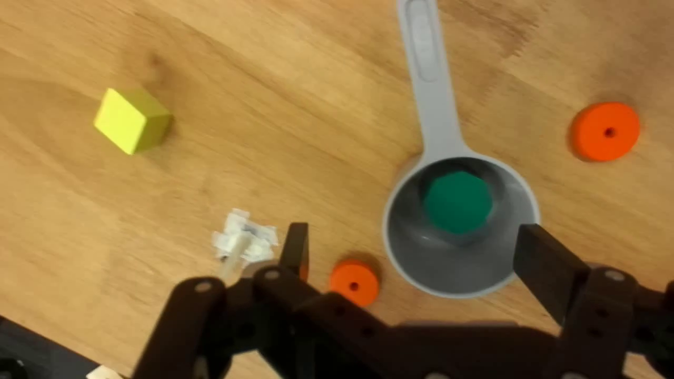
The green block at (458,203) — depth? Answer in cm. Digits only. 23.5
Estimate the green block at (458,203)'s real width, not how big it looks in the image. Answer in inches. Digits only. 1.7
